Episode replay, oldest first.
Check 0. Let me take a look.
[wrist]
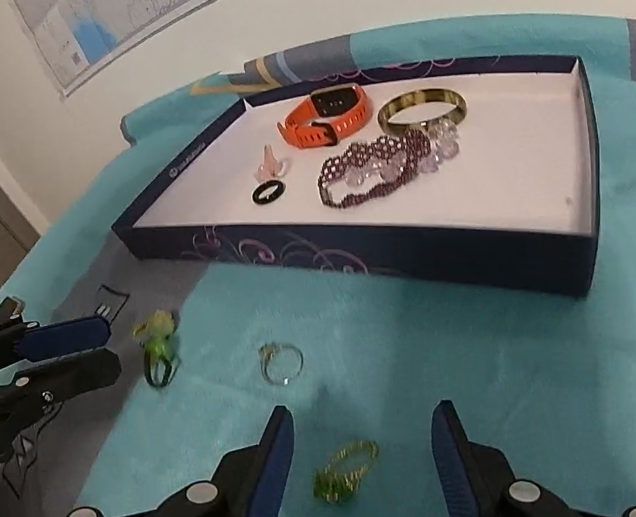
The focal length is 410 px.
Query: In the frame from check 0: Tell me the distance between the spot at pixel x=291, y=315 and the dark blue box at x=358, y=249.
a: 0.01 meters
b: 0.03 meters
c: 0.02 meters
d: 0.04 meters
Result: d
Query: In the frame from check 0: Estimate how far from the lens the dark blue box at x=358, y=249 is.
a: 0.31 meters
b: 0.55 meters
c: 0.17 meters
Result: c
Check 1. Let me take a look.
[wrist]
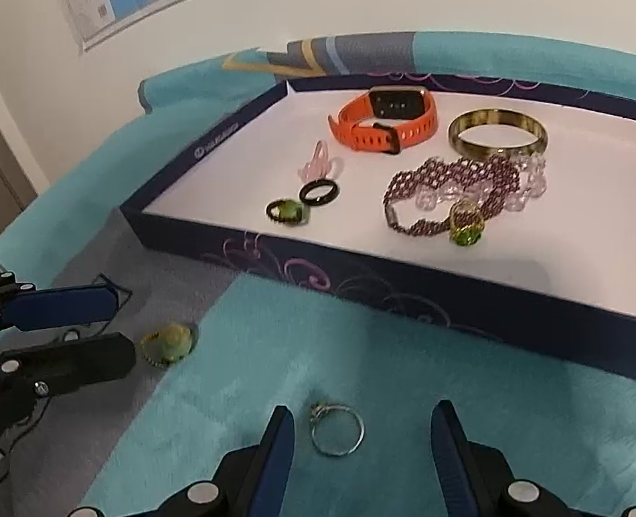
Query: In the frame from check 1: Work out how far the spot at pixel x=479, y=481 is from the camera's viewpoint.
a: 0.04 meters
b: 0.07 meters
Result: b
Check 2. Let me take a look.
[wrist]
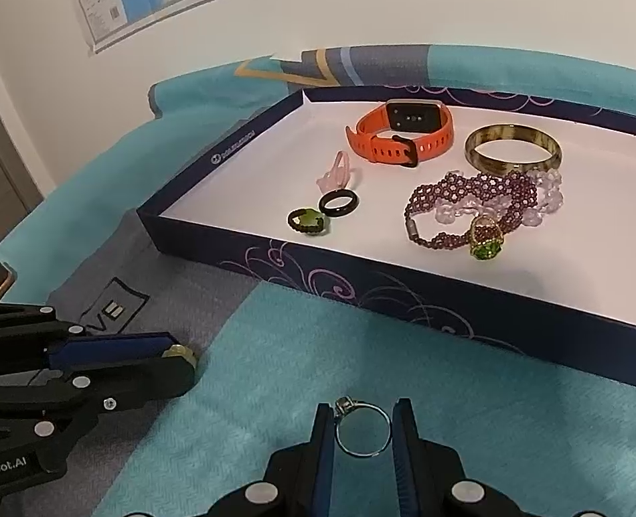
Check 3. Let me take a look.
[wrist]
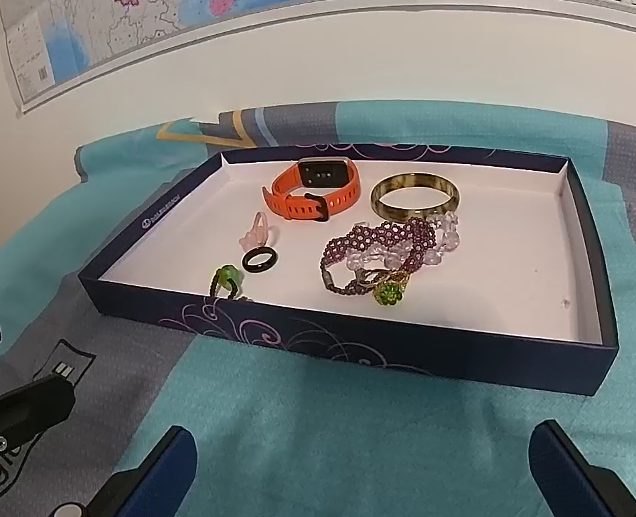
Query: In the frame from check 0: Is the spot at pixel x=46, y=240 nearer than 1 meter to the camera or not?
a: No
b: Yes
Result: b
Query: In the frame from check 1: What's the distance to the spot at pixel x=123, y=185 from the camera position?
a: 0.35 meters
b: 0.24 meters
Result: a
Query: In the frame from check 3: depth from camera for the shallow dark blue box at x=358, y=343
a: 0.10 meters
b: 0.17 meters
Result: b
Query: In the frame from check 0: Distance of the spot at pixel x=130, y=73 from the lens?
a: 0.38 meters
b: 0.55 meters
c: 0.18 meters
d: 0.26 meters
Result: b
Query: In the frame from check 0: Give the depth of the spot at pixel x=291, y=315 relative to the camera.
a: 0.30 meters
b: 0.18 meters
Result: b
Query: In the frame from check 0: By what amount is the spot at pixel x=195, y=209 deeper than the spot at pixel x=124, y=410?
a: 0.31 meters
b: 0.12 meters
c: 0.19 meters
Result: b
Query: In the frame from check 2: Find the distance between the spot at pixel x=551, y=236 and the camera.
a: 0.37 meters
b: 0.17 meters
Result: b
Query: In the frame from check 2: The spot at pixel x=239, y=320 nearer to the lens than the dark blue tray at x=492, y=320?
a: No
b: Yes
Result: a
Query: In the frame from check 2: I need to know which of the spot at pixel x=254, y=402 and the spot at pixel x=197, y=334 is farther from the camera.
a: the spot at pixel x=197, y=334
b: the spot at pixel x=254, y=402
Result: a
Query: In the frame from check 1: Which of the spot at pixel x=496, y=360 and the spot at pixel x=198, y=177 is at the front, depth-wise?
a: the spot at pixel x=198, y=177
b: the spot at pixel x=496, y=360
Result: b
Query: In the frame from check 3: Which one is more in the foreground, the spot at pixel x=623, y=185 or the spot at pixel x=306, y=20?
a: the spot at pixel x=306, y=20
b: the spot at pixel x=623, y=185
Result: b
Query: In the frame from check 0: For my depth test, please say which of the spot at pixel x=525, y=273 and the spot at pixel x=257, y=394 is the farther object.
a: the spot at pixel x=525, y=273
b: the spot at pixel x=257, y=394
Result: b
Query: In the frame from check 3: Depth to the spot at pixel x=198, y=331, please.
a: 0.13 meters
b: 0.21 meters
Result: b
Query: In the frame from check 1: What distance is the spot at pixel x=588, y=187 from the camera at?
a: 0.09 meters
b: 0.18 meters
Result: b
